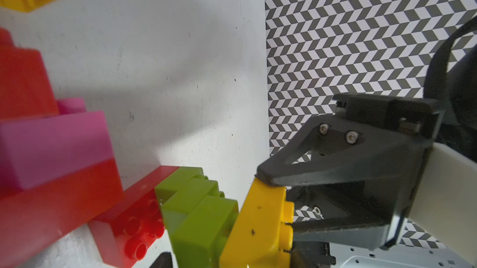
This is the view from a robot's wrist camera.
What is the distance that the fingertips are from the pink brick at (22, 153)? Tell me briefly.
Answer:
Straight-line range from the fingertips to the pink brick at (22, 153): 8.5 centimeters.
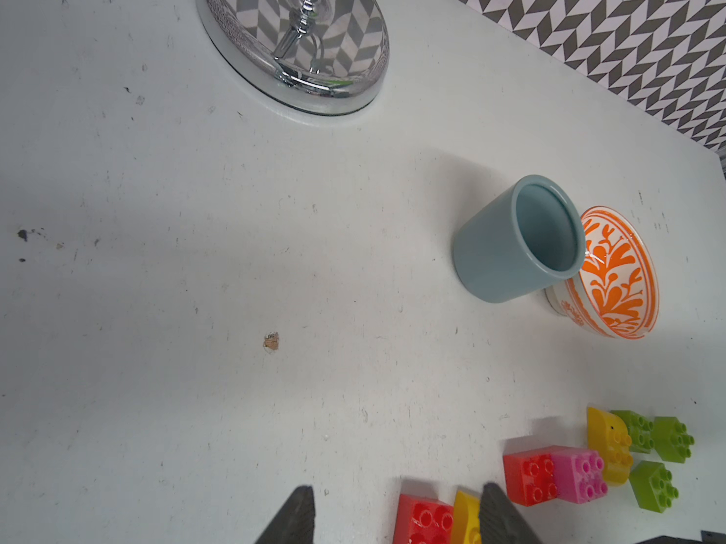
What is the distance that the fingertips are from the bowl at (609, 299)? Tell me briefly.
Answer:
Straight-line range from the fingertips to the bowl at (609, 299): 33.9 centimeters.
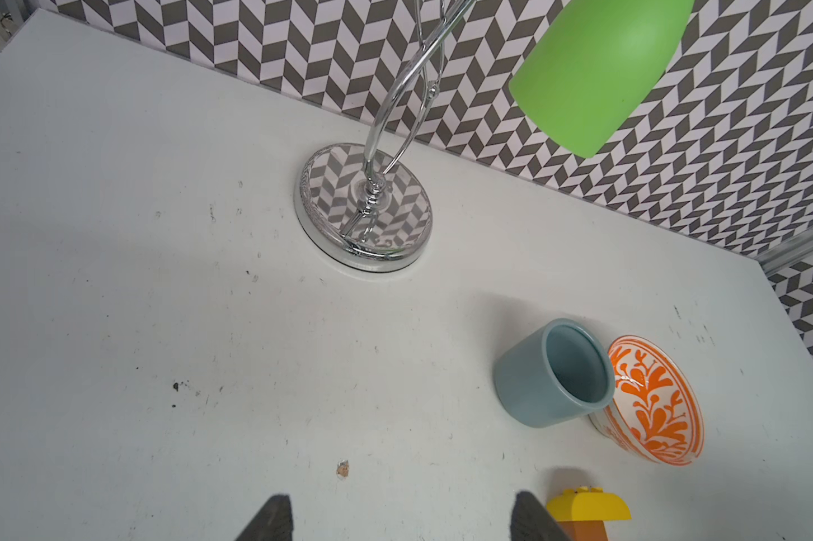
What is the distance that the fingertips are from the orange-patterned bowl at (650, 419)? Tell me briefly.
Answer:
Straight-line range from the fingertips to the orange-patterned bowl at (650, 419): 40.6 centimeters.
